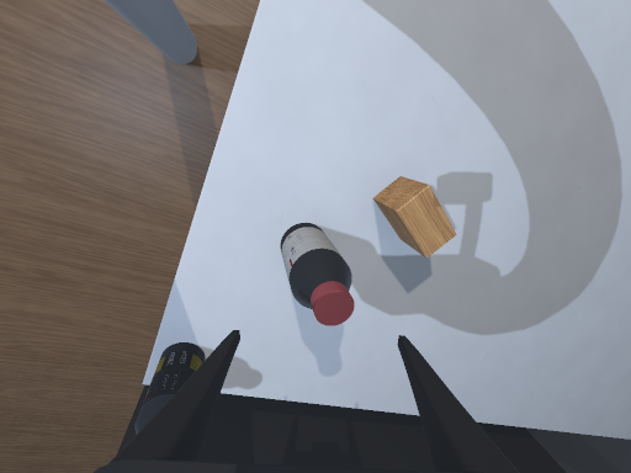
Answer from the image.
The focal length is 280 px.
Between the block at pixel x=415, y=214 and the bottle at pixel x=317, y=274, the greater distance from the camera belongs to the block.
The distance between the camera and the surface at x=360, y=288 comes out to 0.348m.
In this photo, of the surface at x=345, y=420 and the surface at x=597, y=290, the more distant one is the surface at x=345, y=420.
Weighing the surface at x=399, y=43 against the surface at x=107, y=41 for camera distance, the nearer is the surface at x=399, y=43.
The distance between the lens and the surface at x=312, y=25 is 0.240m.
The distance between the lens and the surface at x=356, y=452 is 0.598m.
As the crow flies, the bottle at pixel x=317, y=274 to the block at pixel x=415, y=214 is 0.117m.
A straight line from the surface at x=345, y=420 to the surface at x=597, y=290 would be 0.560m long.
